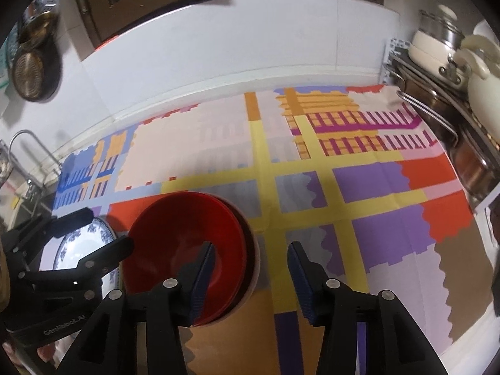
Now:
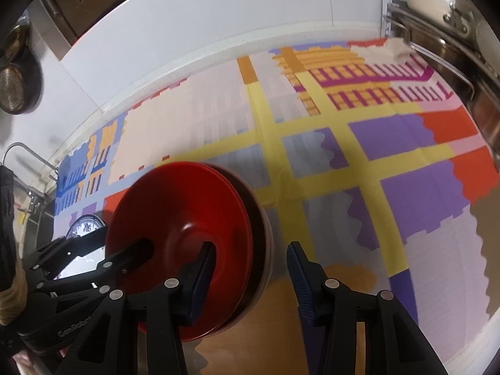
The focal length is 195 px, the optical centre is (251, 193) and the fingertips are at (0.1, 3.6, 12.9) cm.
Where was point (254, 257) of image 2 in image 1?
[247, 269]
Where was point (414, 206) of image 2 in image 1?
[379, 243]
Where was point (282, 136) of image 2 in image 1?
[276, 175]
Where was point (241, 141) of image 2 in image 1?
[241, 175]
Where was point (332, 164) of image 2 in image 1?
[314, 204]
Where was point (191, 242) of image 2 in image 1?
[189, 253]
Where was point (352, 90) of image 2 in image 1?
[342, 137]
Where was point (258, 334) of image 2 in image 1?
[241, 333]
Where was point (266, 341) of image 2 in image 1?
[246, 339]
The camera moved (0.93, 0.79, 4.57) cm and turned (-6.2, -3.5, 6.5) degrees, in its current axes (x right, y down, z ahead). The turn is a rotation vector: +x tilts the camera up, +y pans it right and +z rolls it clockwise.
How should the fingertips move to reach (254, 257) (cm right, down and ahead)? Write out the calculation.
Match in image 1: (247, 269)
Lens distortion: too large to triangulate
Depth by eye: about 10.0 cm
Right of the camera = (x - centre x) * depth / focal length = (254 - 251) * 10.0 / 195 = 0.2 cm
Down from the camera = (y - centre y) * depth / focal length = (257 - 193) * 10.0 / 195 = 3.3 cm
From the fingertips = (right, down, depth) - fingertips = (0.2, 3.3, 10.0) - (0.1, 3.6, 12.9) = (0.1, -0.3, -2.9) cm
Between the fingers? maybe
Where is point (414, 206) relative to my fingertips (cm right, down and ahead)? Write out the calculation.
Match in image 1: (379, 243)
Lens distortion: too large to triangulate
Depth by eye: about 14.8 cm
Right of the camera: about 16.8 cm
Down from the camera: about 1.3 cm
From the fingertips = (right, down, depth) - fingertips = (16.8, 1.3, 14.8) - (0.1, 3.6, 12.9) = (16.7, -2.3, 1.9) cm
Between the fingers? no
